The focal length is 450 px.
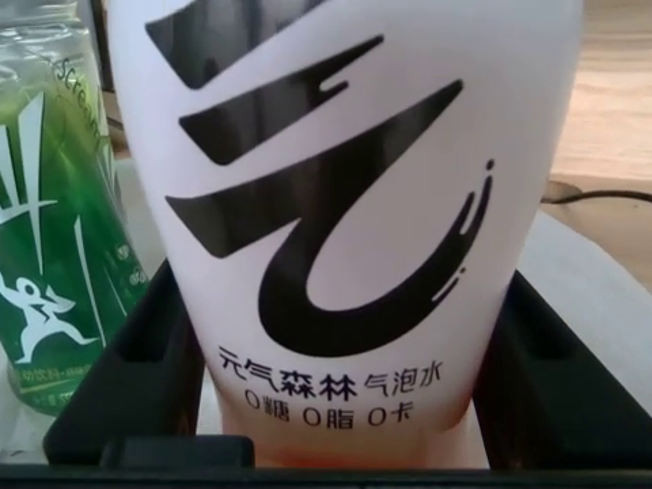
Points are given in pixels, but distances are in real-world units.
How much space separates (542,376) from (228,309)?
0.054 metres

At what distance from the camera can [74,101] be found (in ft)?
0.447

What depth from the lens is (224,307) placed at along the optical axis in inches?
2.68

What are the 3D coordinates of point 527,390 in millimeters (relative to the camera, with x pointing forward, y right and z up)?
(77, 34, -25)

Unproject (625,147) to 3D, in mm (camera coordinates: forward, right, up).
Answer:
(370, 238, 78)

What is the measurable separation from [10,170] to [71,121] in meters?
0.023

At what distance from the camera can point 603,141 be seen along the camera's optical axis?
374 millimetres

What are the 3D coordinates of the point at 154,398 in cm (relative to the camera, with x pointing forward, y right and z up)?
(7.1, -2.8, -2.5)

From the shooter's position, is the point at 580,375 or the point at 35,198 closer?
the point at 580,375

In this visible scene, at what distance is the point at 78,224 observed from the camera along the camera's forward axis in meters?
0.148

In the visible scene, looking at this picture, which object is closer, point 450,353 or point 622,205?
point 450,353

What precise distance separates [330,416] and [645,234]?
0.312 meters

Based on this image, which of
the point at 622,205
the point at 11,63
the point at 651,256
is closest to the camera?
the point at 11,63

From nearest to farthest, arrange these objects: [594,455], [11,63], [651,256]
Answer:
1. [594,455]
2. [11,63]
3. [651,256]

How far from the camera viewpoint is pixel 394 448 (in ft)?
0.273

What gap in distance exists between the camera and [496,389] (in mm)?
89

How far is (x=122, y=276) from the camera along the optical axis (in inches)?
6.63

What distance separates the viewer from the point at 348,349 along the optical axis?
68 millimetres

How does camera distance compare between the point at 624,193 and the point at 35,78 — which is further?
the point at 624,193

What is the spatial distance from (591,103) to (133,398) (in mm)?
403

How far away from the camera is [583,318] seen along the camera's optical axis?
9.36 inches

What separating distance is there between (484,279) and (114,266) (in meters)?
0.141
